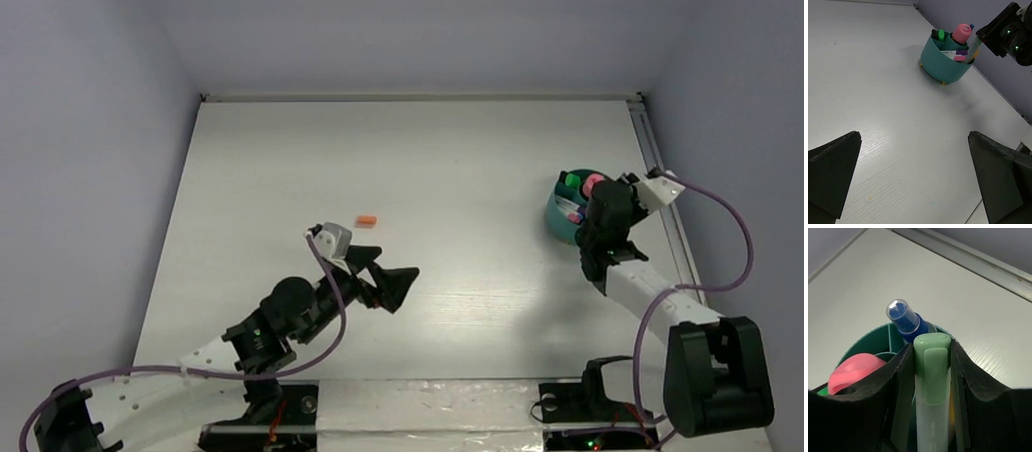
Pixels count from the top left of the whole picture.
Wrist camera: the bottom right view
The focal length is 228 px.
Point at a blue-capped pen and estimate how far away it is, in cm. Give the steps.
Position in the image: (902, 318)
Endpoints: (898, 331), (916, 313)
Span in the image = √((916 − 898)² + (331 − 313)²) = 25 px
Physical span ≈ 1.9 cm
Distance from the camera = focal length × physical span ÷ span in the image = 228 × 1.9 ÷ 25 = 17.3 cm
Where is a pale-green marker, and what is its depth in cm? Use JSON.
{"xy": [931, 381], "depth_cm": 13.8}
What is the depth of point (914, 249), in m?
0.432
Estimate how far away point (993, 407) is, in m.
0.043
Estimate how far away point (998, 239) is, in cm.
37.2
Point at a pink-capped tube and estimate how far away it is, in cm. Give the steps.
Position in the image: (855, 374)
Endpoints: (828, 383), (877, 356)
Span in the image = √((877 − 828)² + (383 − 356)²) = 56 px
Physical span ≈ 3.7 cm
Distance from the camera = focal length × physical span ÷ span in the image = 228 × 3.7 ÷ 56 = 15.1 cm
